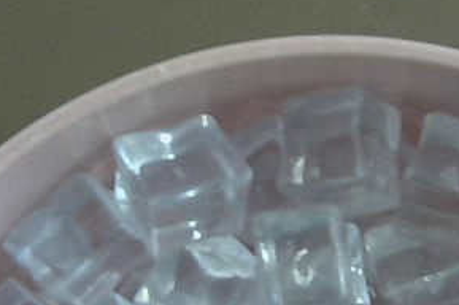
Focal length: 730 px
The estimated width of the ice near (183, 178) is 1.2 inches.
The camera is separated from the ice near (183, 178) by 6.4 inches.
